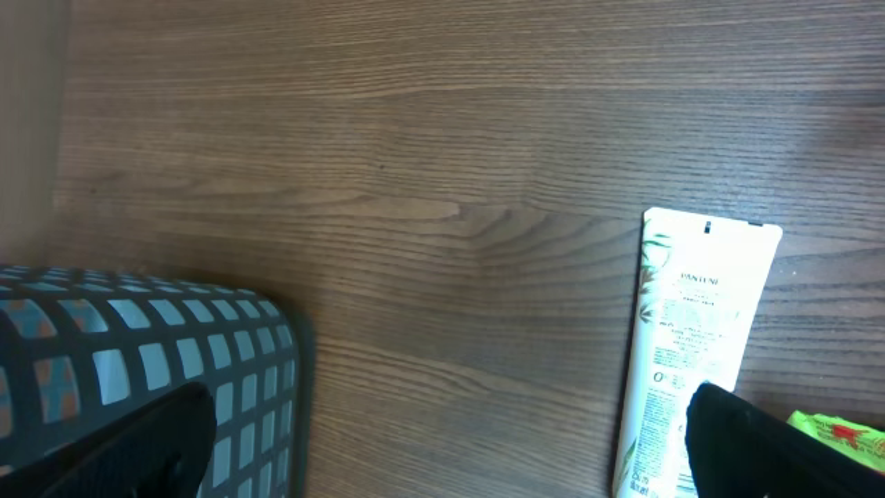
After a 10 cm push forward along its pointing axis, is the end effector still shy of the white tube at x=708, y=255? Yes.
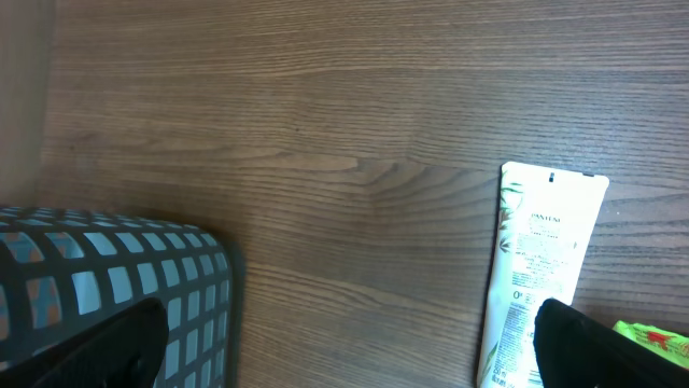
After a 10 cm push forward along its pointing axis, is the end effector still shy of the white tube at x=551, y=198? Yes.
